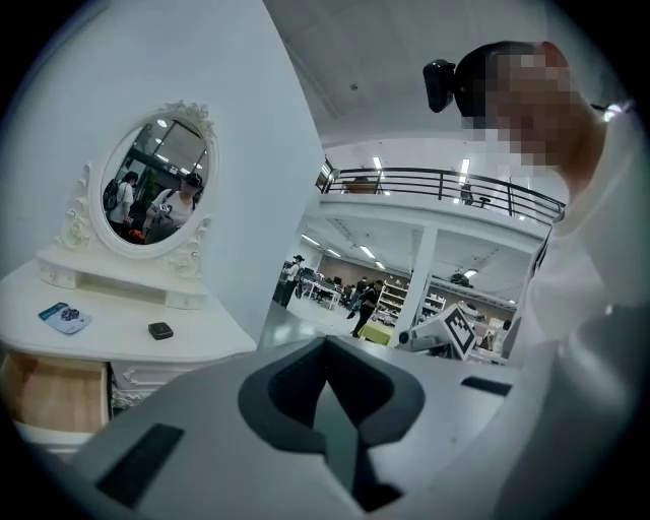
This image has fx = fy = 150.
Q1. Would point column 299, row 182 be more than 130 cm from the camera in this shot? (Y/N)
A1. N.

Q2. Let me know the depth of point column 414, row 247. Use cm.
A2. 345.1 cm or so.

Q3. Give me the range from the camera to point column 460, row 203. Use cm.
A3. Approximately 197.5 cm.

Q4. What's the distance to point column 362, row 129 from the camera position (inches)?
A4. Roughly 133.5 in.

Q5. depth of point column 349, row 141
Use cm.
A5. Close to 368.2 cm.

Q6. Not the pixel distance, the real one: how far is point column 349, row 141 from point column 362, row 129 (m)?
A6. About 0.483 m.

